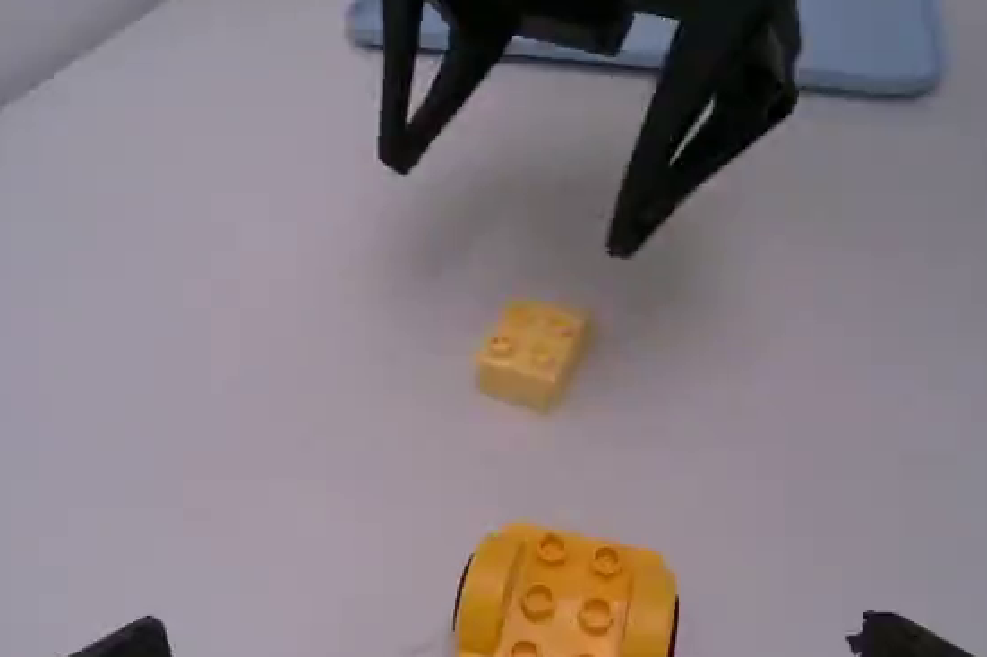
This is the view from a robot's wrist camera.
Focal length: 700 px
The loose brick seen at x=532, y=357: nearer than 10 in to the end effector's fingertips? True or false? true
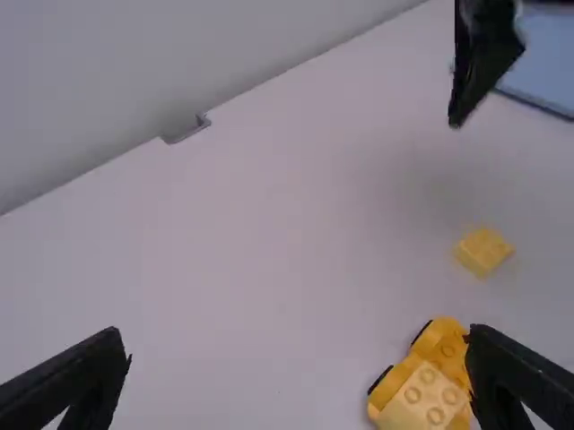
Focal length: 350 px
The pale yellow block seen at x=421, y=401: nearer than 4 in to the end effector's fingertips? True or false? false
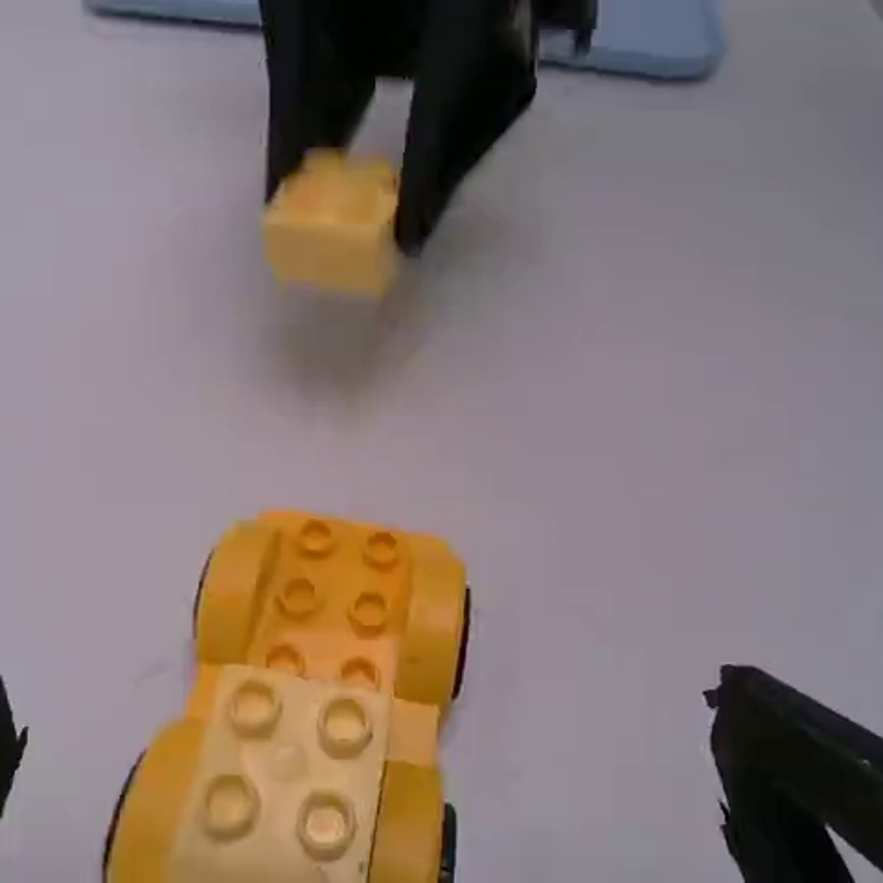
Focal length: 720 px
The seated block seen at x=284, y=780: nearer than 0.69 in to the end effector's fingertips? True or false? false
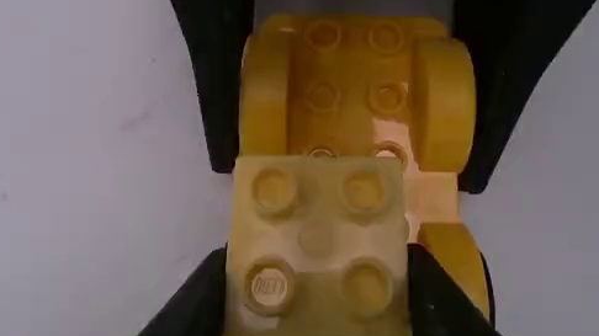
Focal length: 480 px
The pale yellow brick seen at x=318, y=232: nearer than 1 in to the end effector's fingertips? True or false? true
